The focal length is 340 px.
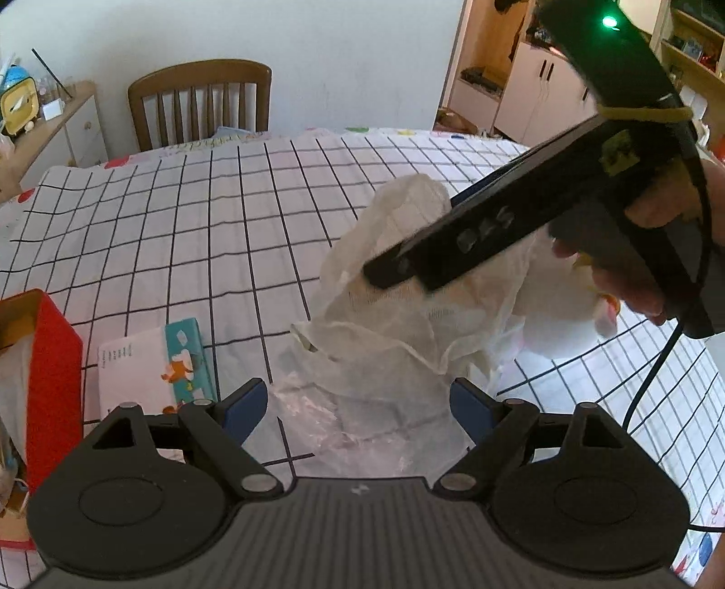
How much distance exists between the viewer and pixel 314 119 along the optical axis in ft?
3.593

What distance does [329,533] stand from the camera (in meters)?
0.045

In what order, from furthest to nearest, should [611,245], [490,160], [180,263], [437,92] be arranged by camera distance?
1. [437,92]
2. [490,160]
3. [180,263]
4. [611,245]

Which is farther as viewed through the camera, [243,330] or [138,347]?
[243,330]

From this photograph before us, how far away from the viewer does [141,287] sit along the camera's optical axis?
0.840 feet

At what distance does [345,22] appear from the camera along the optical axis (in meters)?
0.833

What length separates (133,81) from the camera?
70.7 centimetres

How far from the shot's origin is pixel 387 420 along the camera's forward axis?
215 mm

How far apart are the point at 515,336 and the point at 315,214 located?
0.228m

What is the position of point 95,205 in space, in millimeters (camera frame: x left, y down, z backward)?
(328, -121, -315)

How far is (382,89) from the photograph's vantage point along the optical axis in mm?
1090

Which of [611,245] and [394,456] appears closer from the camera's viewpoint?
[611,245]

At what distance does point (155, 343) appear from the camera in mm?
204

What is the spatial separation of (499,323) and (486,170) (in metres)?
0.356

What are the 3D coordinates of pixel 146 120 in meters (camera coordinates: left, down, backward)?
(0.658, -0.562, -0.786)

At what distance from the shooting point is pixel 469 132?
2466 mm

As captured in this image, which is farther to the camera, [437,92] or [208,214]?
[437,92]

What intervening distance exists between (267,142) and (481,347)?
0.403 m

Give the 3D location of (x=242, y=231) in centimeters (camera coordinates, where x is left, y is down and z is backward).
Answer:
(11.4, -6.9, -31.5)

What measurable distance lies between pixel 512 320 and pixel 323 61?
1.102m

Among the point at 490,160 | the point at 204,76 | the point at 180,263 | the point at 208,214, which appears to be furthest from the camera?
the point at 204,76

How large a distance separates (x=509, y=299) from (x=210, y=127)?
1.029 metres

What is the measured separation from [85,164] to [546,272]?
3.399ft
